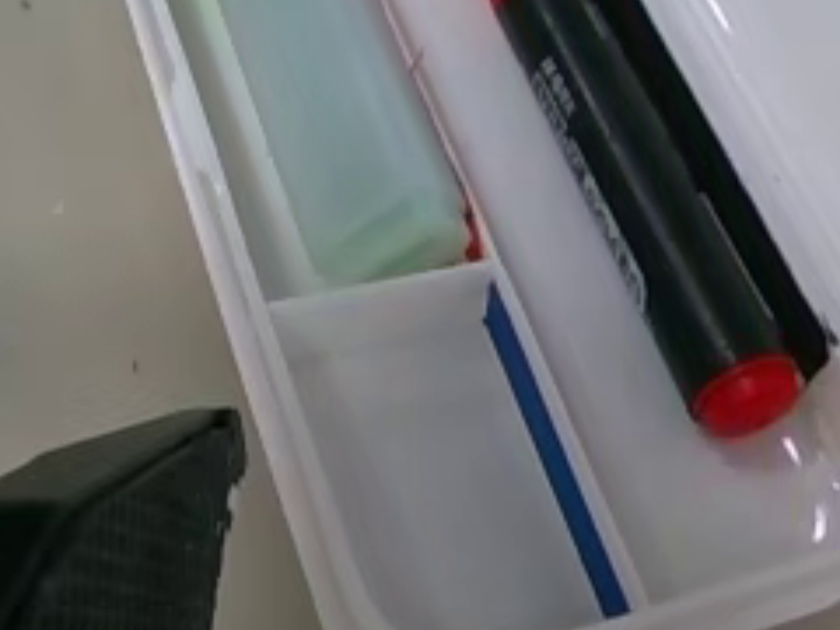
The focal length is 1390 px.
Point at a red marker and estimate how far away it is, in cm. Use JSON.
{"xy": [698, 299], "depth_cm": 20.8}
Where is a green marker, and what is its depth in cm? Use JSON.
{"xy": [379, 204], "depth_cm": 20.7}
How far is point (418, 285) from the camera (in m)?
0.202
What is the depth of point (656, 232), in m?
0.214
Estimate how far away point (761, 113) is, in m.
0.241
